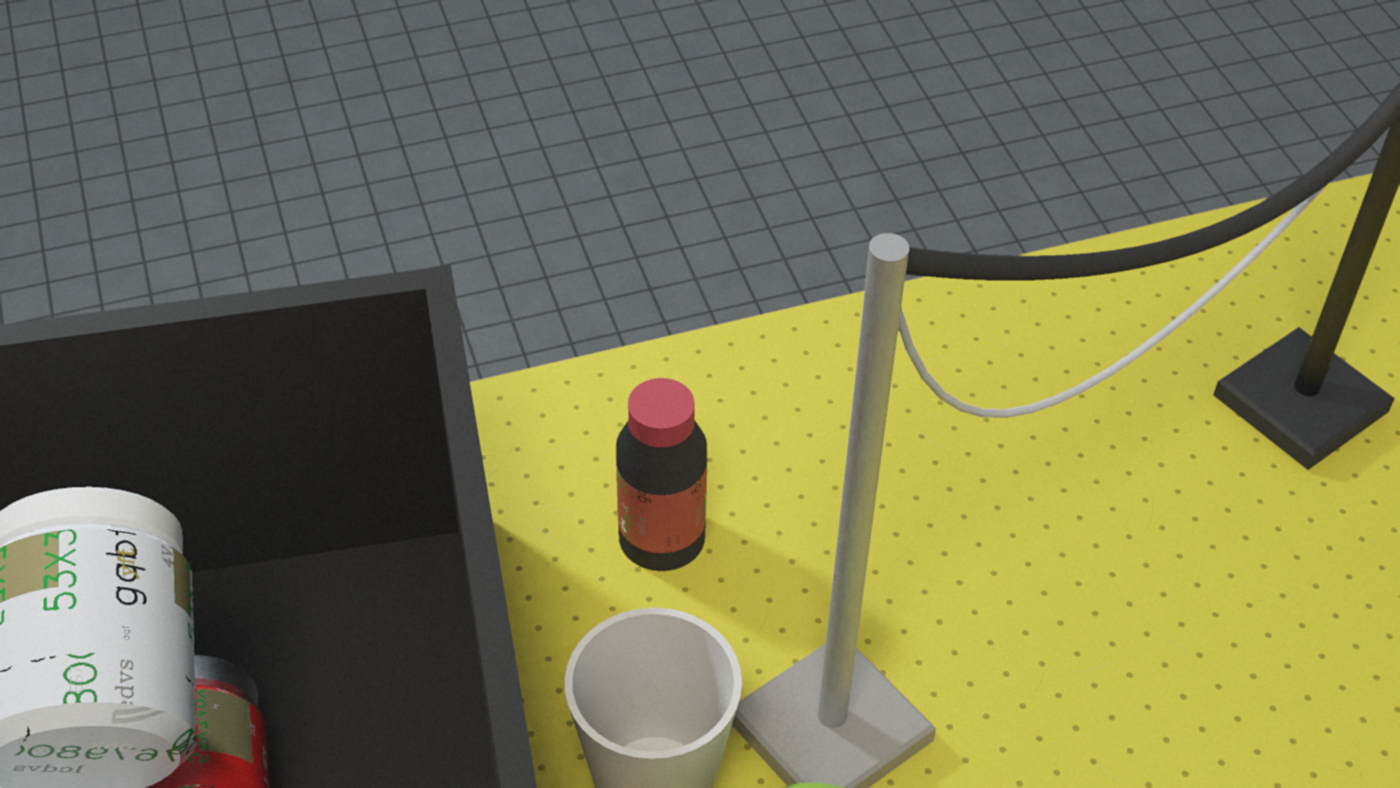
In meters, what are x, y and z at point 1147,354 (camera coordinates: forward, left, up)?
(1.002, -0.236, 0.021)

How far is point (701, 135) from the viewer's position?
2338 mm

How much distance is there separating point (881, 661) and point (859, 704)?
0.038 meters

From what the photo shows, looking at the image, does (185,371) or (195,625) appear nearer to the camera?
(185,371)

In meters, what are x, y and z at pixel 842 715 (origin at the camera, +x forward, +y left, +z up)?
(0.826, -0.062, -0.140)

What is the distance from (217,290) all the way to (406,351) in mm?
1405

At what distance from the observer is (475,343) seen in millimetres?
2103

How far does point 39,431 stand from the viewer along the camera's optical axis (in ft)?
2.647

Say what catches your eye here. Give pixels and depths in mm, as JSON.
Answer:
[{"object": "bottle", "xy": [661, 477], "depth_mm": 853}, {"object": "jar", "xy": [94, 642], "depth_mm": 661}]

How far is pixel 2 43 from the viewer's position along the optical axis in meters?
2.439

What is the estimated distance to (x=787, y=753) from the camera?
2.701ft

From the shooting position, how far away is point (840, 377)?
3.243 feet

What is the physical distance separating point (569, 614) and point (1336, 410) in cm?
40.0

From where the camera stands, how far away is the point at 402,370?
2.703 feet

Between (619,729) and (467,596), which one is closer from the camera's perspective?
(619,729)

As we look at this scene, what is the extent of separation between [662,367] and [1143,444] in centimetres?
24.9

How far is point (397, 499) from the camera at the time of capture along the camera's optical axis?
88.8 centimetres

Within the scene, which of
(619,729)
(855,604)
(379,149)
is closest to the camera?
(855,604)
